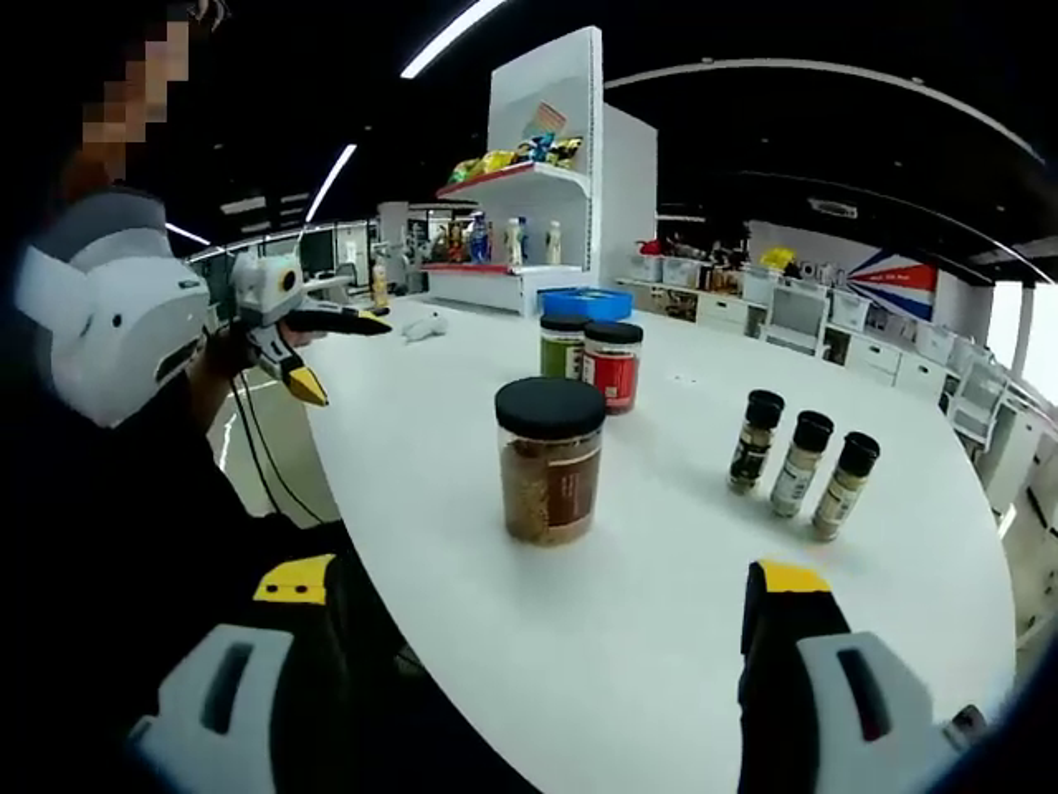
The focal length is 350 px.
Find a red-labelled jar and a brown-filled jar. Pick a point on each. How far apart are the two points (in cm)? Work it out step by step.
Red-labelled jar: pixel (612, 343), depth ≈ 45.8 cm
Brown-filled jar: pixel (549, 417), depth ≈ 23.5 cm
Offset across the image ≈ 12.2 cm
Depth offset = 45.8 - 23.5 = 22.3 cm
Distance = √(offset across the image² + depth offset²) = √(12.2² + 22.3²) = 25.4 cm
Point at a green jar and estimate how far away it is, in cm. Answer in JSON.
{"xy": [559, 330], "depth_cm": 51.5}
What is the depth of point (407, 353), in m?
0.78
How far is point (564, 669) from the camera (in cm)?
17.4
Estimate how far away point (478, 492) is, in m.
0.34
